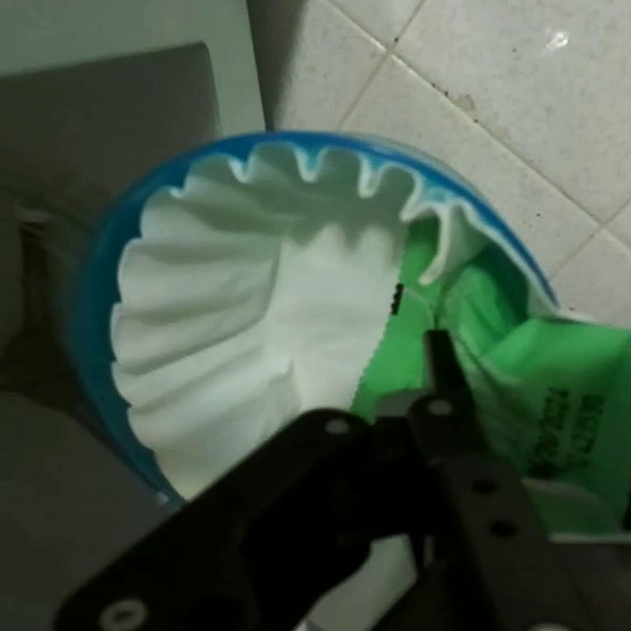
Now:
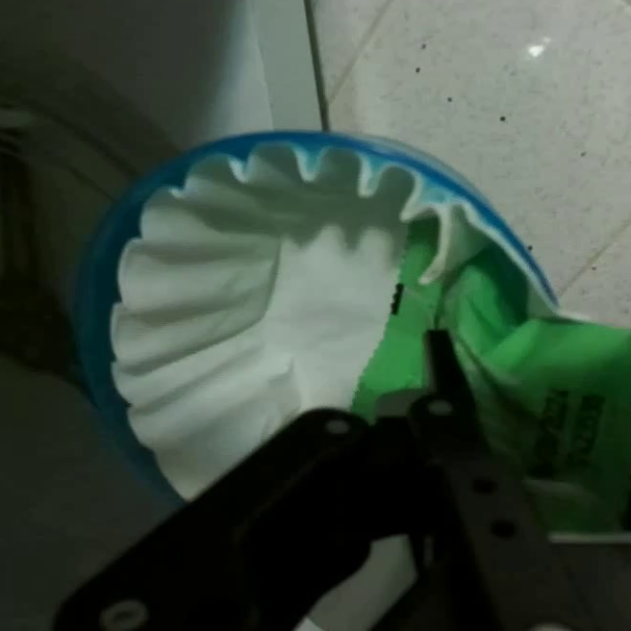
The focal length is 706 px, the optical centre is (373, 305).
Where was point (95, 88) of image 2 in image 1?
[102, 198]
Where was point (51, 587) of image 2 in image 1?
[53, 584]
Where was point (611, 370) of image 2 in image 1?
on the gripper
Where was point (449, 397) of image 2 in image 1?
on the gripper
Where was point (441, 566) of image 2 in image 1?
on the gripper
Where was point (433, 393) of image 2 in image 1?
on the gripper
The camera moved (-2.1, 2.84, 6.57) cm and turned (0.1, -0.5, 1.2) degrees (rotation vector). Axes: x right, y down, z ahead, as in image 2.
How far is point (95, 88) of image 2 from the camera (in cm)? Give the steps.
In image 1: (102, 198)
Lens distortion: small
With the camera's turn undone = (102, 198) rotated by (-0.1, 0.5, -1.2) degrees = (107, 205)
Parallax in y = 205 - 88 = 117 px
Pixels from centre = 205 - 305 = -100 px
Depth = (focal length * move down - pixels from centre * move ahead) / parallax = (706 * 2.84 - (-100) * 6.57) / 117 = (2005.04 - (-657)) / 117 = 2662.04 / 117 = 22.8 cm
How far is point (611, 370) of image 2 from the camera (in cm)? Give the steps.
In image 1: it moves with the camera, so can't triangulate
Depth ~ 12.4 cm
